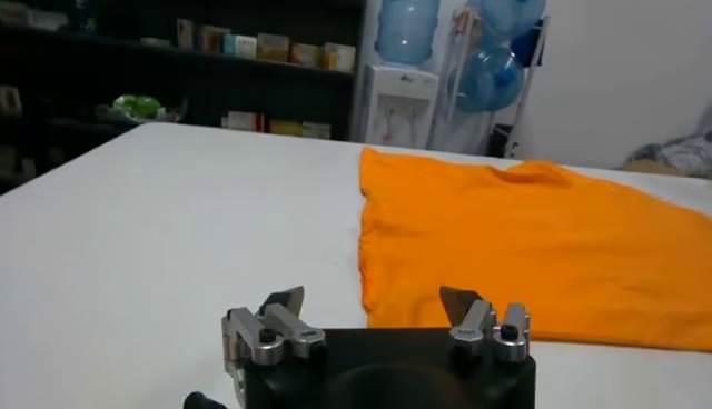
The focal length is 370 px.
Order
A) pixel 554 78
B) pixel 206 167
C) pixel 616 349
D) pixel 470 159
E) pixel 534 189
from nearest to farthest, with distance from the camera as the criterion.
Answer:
1. pixel 616 349
2. pixel 206 167
3. pixel 534 189
4. pixel 470 159
5. pixel 554 78

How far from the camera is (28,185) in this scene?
381 millimetres

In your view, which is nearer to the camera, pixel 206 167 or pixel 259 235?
pixel 259 235

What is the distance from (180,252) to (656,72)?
2.66 m

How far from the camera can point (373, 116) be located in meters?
1.64

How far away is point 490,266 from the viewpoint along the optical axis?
1.148 feet

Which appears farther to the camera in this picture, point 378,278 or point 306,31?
point 306,31

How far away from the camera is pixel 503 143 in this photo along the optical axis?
1.92 m

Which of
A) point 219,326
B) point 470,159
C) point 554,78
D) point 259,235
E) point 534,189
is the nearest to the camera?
point 219,326

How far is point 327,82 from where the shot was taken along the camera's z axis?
6.208ft

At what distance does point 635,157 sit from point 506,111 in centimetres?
94.0

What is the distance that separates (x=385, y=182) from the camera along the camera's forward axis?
0.52 m

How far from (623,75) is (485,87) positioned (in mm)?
1071

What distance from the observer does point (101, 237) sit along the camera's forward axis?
316mm

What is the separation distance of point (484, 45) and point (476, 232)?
1551mm

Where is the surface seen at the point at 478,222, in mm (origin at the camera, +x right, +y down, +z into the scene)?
(144, 18, 441)

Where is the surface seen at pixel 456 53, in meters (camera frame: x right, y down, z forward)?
(0.473, -0.748, 1.768)

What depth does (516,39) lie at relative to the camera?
1.66 metres

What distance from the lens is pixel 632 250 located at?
0.42 m

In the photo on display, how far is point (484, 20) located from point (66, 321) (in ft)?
5.85

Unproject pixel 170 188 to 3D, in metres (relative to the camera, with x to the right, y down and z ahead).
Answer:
(-0.219, -0.023, 0.423)

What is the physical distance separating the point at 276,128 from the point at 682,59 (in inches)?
90.01

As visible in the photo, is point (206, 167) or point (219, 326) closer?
point (219, 326)
